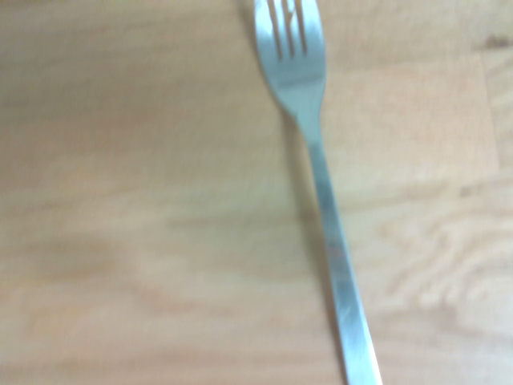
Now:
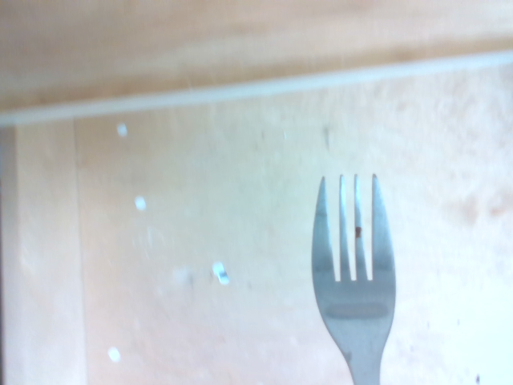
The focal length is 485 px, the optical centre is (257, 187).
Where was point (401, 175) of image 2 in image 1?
out of view
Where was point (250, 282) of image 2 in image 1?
out of view
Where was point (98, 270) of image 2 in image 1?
out of view
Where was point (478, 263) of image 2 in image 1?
out of view
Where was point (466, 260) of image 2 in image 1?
out of view
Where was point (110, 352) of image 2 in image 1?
out of view
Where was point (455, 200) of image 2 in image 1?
out of view
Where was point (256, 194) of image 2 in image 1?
out of view
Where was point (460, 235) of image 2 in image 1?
out of view
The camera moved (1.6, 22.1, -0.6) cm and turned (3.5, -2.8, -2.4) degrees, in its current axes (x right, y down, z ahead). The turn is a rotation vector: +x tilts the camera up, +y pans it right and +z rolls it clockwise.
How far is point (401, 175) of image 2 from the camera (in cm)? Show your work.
Same point in image 1: out of view, so can't triangulate
Estimated depth ≈ 38.8 cm
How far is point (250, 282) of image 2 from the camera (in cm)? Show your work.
Same point in image 1: out of view, so can't triangulate
Estimated depth ≈ 38.9 cm
